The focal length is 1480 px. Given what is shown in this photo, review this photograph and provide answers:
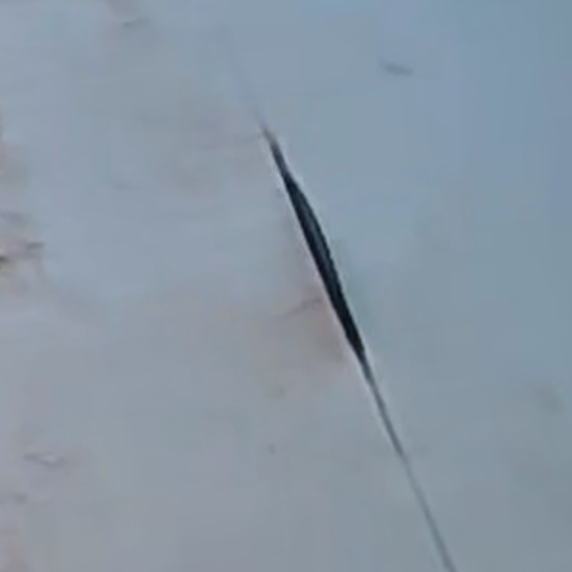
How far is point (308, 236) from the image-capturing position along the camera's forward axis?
87.0 cm

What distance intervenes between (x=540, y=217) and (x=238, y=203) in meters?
0.175

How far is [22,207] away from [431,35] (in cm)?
27.9

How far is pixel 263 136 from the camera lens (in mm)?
910

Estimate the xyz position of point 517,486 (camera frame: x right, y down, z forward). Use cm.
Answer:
(12.0, 10.4, 80.5)

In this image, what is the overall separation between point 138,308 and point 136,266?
31 mm

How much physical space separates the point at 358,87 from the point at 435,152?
70 millimetres

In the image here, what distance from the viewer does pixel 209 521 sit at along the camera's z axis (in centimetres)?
77.6

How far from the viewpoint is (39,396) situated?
2.655 feet

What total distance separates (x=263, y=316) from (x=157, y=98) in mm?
167

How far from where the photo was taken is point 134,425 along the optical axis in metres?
0.798

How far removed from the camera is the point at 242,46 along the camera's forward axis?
93.9cm

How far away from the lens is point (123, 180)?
891mm

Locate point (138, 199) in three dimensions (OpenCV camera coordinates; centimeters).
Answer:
(-8.8, -5.1, 88.5)

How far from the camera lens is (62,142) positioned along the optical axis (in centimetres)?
89.5

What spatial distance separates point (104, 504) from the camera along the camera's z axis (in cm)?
78.2

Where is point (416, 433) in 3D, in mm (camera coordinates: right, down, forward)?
(69, 78, 814)
